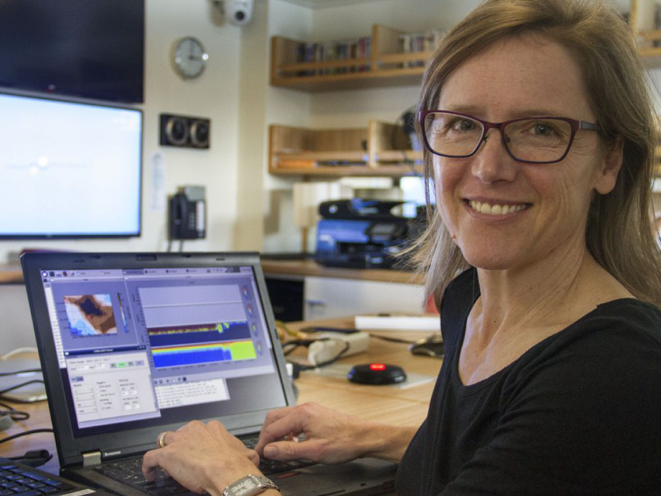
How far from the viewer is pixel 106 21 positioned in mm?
4348

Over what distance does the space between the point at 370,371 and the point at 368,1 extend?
3810 millimetres

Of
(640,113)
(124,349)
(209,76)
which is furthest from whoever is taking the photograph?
(209,76)

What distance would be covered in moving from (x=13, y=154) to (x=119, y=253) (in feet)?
9.87

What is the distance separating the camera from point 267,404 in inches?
53.6

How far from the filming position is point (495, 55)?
979 mm

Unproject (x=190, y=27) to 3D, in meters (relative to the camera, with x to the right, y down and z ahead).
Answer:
(-0.83, -1.31, 4.86)

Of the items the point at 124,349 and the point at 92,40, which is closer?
the point at 124,349

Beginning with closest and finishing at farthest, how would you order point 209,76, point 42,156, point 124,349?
point 124,349, point 42,156, point 209,76

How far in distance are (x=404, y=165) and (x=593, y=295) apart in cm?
369

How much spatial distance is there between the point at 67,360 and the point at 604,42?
0.82 metres

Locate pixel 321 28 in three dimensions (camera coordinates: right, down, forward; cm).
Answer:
(-6, -145, 538)

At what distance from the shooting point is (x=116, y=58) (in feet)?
14.5

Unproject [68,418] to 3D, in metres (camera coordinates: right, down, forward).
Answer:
(-0.35, 0.23, 1.10)

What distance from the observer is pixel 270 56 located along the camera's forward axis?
5107mm

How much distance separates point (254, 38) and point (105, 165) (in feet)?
4.55

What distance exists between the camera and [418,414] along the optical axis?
1550 millimetres

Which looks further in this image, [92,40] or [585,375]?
[92,40]

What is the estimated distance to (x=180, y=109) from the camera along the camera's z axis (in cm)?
483

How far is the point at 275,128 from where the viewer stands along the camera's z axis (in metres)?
5.10

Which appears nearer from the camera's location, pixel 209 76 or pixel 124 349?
pixel 124 349

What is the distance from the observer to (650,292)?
105 cm

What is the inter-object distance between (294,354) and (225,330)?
74cm
